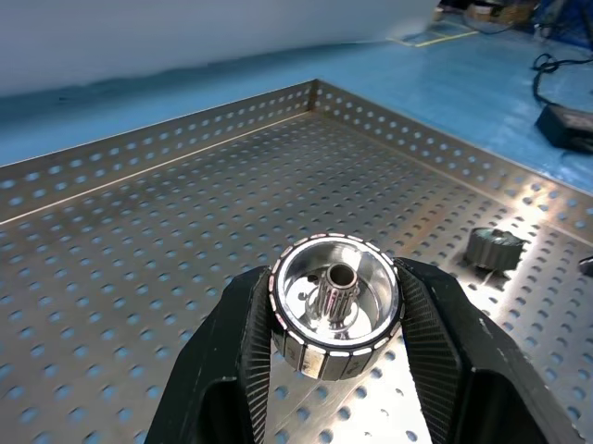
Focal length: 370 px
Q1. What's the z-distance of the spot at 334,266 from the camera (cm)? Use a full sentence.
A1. Looking through the camera, the spot at 334,266 is about 9.7 cm away.

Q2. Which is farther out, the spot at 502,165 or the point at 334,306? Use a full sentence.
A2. Between the point at 334,306 and the spot at 502,165, the one that lies farther from the camera is the spot at 502,165.

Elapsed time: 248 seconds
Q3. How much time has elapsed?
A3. 248 seconds

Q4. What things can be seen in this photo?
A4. Gripper jaws, metal gear-like parts, perforated metal tray, blue floor, black cable

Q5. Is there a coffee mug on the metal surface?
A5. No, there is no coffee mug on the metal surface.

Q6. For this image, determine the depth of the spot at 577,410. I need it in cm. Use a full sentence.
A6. In this image, the depth of the spot at 577,410 is roughly 19.9 cm.

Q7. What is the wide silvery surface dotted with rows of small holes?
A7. It is a perforated metal tray with raised edges.

